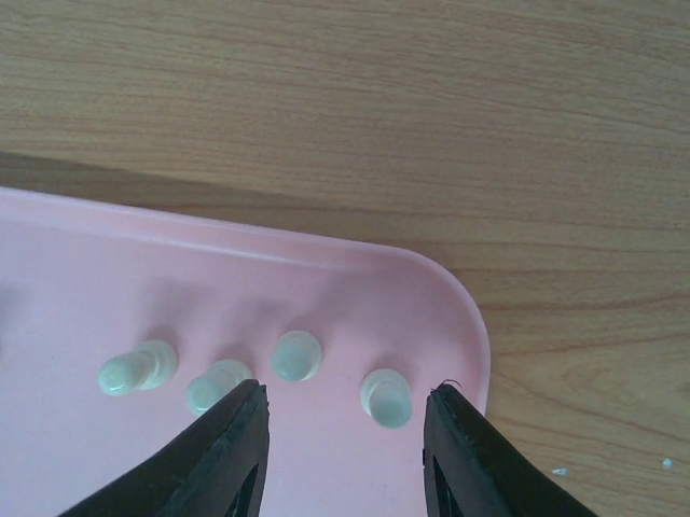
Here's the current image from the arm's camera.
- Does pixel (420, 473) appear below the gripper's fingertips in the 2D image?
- Yes.
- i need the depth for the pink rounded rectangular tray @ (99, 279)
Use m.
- 0.144m or so.
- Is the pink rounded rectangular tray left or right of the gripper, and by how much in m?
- My estimate is 0.086m left.
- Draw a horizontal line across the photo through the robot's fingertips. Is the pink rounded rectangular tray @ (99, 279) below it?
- No.
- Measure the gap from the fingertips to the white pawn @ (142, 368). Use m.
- roughly 0.064m
